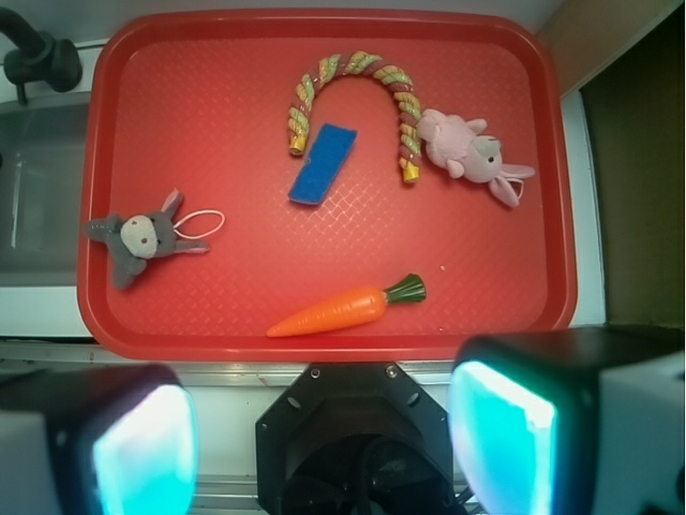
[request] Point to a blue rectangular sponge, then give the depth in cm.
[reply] (323, 163), 27.8 cm
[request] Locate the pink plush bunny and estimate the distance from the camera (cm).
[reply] (471, 153), 27.2 cm
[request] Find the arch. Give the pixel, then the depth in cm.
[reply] (361, 63), 29.8 cm
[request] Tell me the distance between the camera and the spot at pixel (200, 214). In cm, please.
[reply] 29.4 cm.
